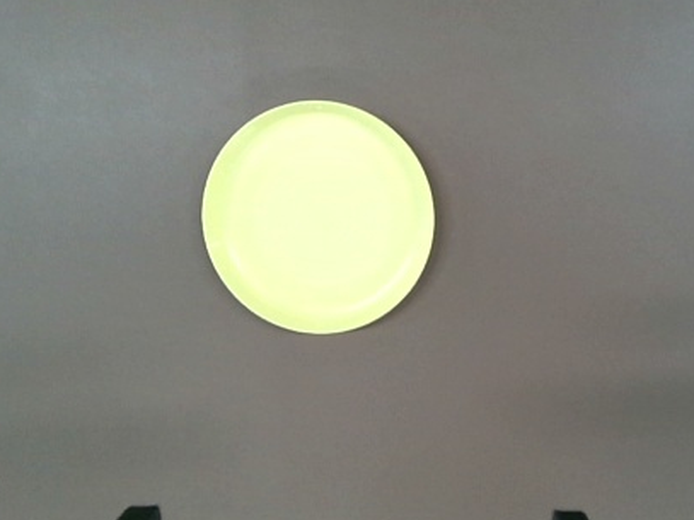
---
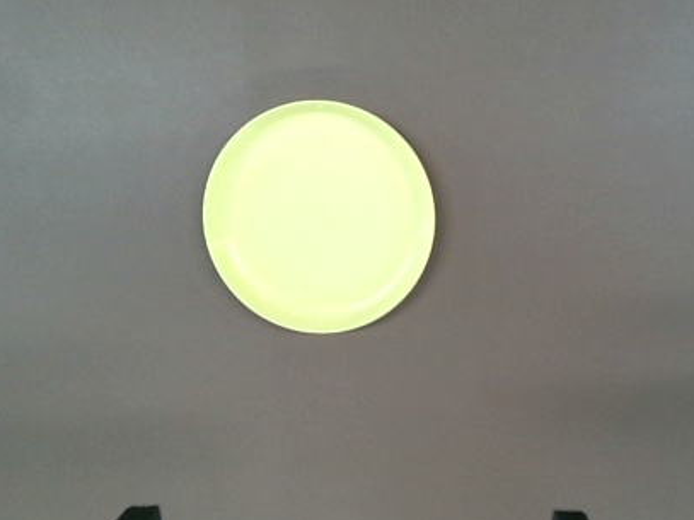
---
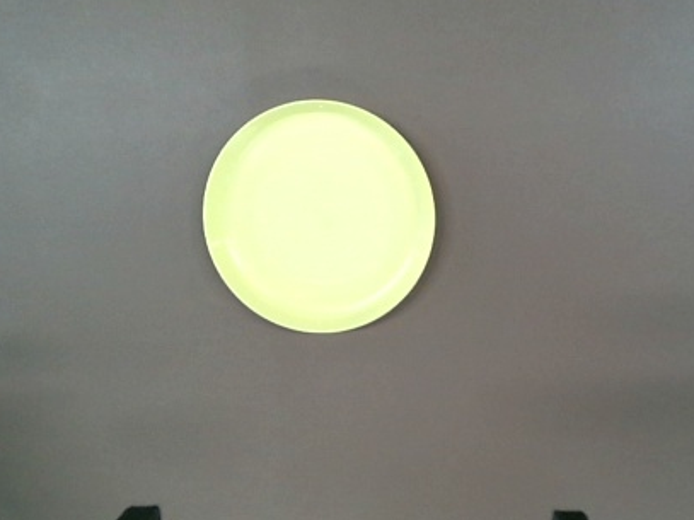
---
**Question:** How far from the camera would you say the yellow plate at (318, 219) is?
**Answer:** About 53.3 cm from the camera.

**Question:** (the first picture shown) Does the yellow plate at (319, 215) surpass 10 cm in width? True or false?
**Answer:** True

